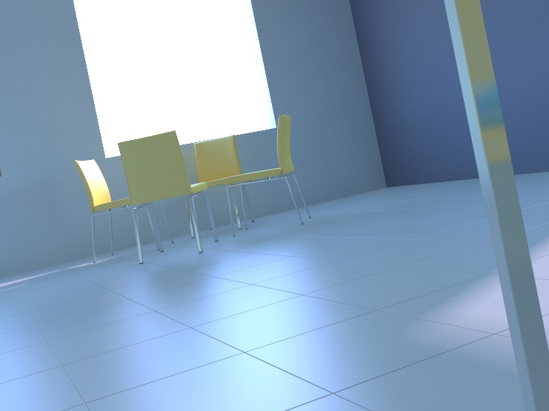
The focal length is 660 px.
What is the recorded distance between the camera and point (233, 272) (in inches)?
106

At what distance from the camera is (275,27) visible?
561 cm

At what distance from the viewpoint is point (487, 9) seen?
4.53 m

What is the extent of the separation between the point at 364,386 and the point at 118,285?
2.05 meters

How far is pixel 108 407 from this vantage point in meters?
1.26

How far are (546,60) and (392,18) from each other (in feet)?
5.22

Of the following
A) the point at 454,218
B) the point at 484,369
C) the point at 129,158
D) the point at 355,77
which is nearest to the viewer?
the point at 484,369

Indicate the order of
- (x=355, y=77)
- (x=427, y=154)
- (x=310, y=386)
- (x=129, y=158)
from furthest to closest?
1. (x=355, y=77)
2. (x=427, y=154)
3. (x=129, y=158)
4. (x=310, y=386)

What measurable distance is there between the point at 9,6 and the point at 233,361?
13.8ft

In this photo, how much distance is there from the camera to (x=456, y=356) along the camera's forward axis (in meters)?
1.17

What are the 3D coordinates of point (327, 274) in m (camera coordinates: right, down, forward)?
(0.18, 0.23, 2.21)

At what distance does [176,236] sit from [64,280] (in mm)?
1603

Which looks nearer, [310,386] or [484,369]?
[484,369]

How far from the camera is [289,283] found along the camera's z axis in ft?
7.18

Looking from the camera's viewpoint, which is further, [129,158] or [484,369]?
[129,158]

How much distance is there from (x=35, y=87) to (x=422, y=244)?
11.3 feet

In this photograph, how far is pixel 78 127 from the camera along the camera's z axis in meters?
4.90

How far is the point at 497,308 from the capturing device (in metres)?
1.42

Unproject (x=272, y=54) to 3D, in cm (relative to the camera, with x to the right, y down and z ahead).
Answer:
(-2, -130, 559)

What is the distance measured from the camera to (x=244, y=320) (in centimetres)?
177

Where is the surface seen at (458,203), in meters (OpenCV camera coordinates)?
(0.99, -0.01, 3.56)

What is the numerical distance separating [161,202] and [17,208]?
1.07m

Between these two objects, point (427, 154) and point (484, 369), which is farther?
point (427, 154)
